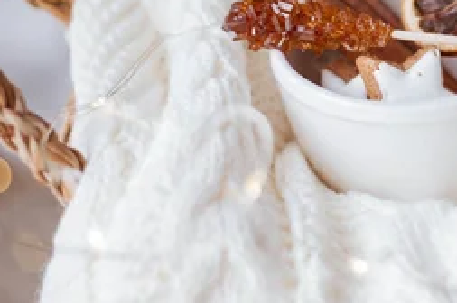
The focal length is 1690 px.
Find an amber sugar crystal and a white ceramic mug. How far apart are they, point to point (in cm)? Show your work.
Amber sugar crystal: pixel (304, 26), depth ≈ 56.5 cm
White ceramic mug: pixel (439, 123), depth ≈ 55.7 cm
Gap across the image ≈ 5.6 cm
Depth gap = 56.5 - 55.7 = 0.8 cm
Distance = sqrt(gap across the image^2 + depth gap^2) = sqrt(5.6^2 + 0.8^2) = 5.7 cm
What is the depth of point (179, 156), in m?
0.555
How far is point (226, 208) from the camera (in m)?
0.546
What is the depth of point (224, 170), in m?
0.559
